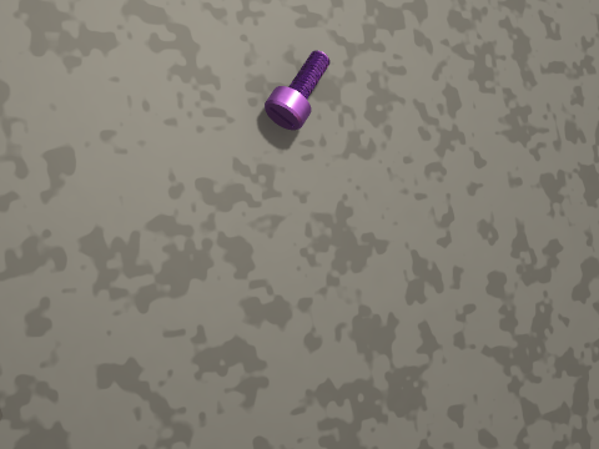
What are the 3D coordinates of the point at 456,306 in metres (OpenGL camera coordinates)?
(0.060, -0.031, -0.238)

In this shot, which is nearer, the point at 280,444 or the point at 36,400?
the point at 36,400

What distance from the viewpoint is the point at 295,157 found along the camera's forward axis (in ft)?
0.714

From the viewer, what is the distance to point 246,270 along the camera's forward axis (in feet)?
0.671

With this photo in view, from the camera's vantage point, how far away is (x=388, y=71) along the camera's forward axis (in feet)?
0.784

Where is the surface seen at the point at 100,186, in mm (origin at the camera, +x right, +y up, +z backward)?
(-63, 12, -188)

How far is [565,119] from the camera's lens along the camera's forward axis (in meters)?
0.274

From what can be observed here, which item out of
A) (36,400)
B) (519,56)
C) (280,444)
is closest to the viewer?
(36,400)

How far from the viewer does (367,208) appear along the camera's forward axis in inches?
8.94

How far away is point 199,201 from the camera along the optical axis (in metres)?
0.201

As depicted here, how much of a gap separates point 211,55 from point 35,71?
58 millimetres

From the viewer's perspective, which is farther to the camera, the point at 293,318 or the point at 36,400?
the point at 293,318

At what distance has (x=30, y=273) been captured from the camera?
177mm

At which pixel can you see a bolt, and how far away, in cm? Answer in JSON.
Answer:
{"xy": [293, 97], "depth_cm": 20.3}

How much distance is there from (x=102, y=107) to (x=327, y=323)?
0.345ft

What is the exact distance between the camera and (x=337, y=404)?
8.34 inches

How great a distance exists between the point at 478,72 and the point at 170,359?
171 millimetres

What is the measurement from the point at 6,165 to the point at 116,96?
41 millimetres
